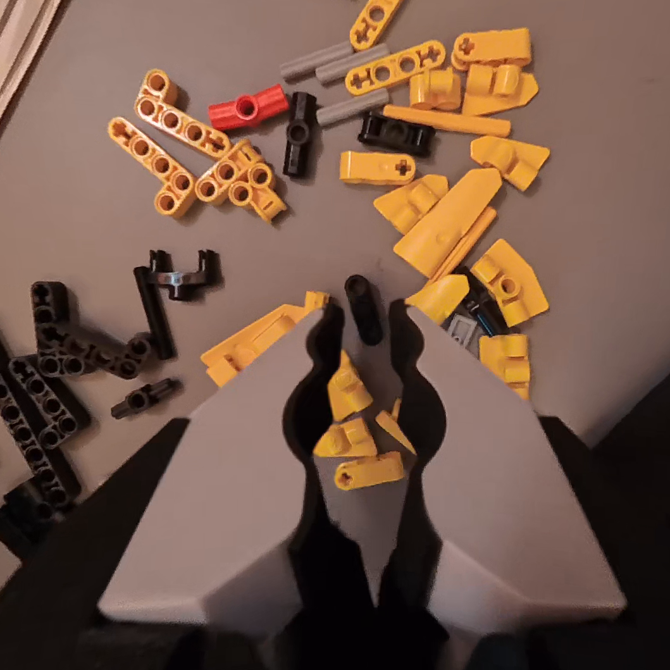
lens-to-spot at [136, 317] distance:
17.9 centimetres
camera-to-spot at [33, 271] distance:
18.1 centimetres
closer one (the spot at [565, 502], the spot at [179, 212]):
the spot at [565, 502]
